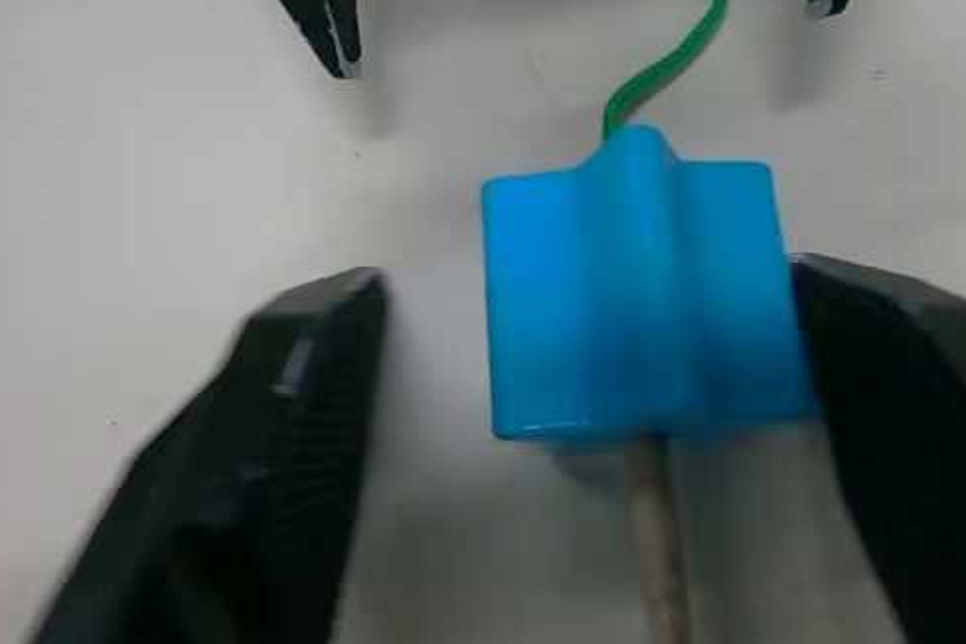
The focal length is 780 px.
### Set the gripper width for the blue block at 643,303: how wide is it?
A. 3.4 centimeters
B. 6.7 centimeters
A

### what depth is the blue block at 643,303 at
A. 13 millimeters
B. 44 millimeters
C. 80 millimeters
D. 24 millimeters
C

